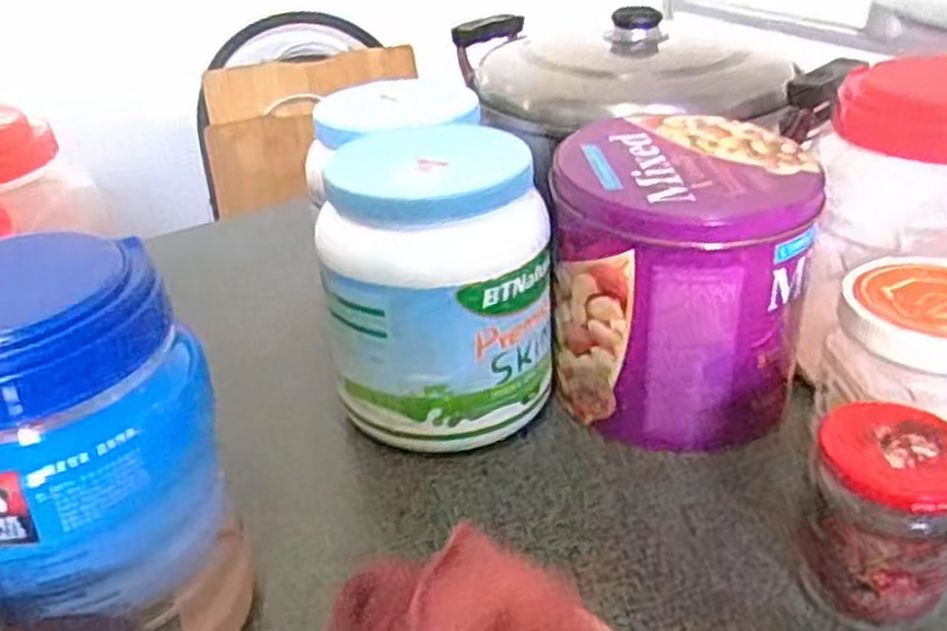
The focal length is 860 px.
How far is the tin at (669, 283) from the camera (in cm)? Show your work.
Edges: (687, 115), (687, 451)
Physical size: about 20.8 cm
Apparent size = 451 - 115 = 336 px
Depth = focal length * physical size / apparent size = 860 * 20.8 / 336 = 53.2 cm
